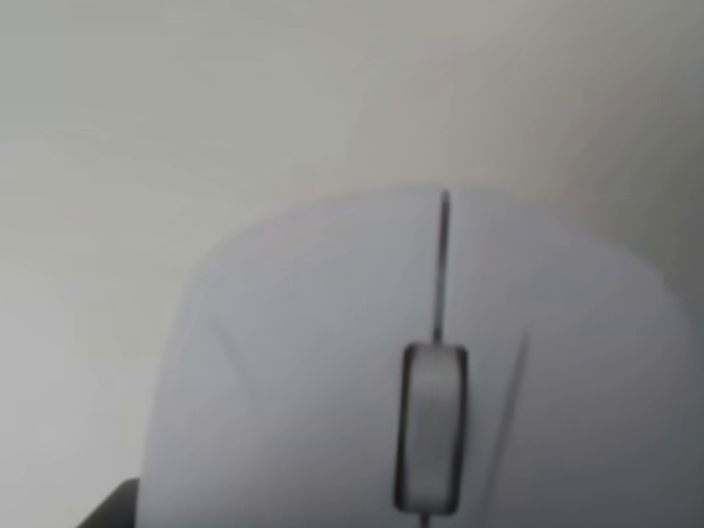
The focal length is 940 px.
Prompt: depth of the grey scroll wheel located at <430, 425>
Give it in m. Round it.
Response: around 0.09m

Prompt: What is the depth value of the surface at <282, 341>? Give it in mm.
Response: around 93mm

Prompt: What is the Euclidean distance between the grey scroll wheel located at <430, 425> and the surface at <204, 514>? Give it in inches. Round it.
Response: around 1in

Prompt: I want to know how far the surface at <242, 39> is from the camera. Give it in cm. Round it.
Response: around 19cm

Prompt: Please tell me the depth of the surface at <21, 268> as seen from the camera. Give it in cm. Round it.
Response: around 20cm

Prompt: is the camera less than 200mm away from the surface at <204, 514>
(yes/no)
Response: yes

